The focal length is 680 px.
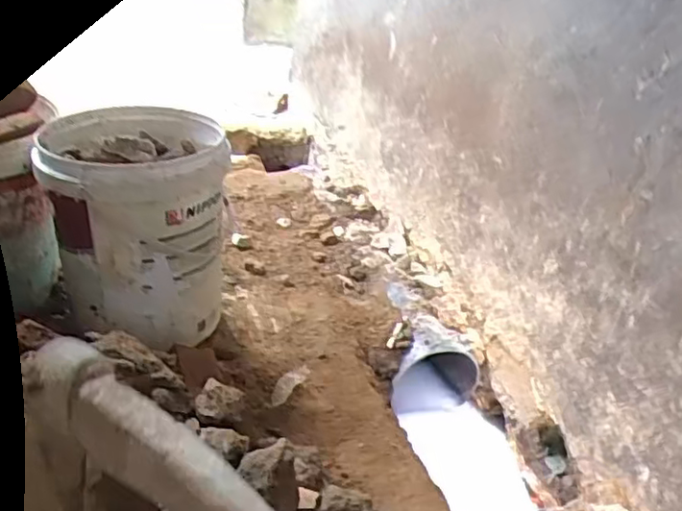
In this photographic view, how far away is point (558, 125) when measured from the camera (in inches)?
50.06

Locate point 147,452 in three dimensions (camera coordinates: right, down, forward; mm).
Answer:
(-129, 131, 449)

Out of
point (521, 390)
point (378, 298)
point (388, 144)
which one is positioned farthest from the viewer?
point (388, 144)

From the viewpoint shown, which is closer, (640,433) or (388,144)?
(640,433)

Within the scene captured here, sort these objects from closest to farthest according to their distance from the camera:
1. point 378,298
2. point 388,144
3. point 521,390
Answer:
1. point 521,390
2. point 378,298
3. point 388,144

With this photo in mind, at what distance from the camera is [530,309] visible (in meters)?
1.31

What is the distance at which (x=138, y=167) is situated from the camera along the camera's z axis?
3.338 ft

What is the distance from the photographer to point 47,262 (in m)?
1.28

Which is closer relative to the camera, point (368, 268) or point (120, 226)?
point (120, 226)

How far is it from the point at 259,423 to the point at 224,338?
0.820 feet

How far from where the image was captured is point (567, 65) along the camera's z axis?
126.8 centimetres

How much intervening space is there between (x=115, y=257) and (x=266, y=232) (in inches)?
27.90

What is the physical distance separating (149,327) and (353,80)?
125.2 centimetres

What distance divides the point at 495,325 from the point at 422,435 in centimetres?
27.6

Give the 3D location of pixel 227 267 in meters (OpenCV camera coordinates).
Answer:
(-0.254, 0.027, 1.509)

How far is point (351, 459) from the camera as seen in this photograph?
1066 millimetres

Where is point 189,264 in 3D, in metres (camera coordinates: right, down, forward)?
(-0.254, 0.015, 1.135)

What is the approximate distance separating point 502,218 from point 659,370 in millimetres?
488

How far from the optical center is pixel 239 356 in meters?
1.22

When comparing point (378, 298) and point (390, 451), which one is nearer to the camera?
point (390, 451)

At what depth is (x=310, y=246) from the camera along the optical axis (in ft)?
5.69

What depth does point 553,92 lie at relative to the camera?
1.30m

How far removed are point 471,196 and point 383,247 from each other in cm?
29.8
